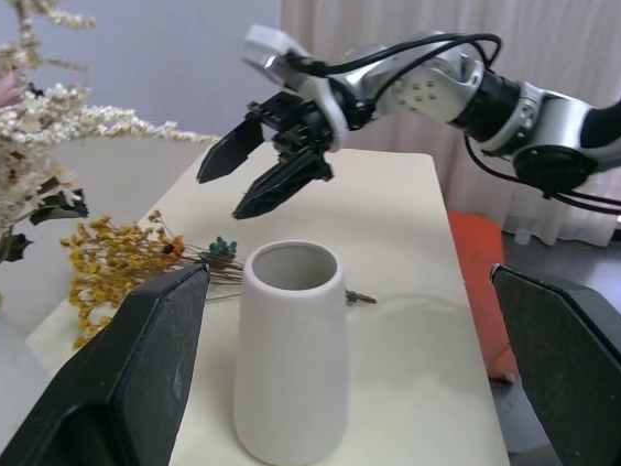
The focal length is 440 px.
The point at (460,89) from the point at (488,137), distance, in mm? It comes to 54 mm.
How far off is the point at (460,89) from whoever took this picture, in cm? Looks like 37 cm.
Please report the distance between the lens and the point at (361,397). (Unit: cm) 33 cm or so.
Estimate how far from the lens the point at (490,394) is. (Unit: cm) 33 cm or so.
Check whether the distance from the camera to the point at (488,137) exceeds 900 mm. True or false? False.
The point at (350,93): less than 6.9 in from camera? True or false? False.
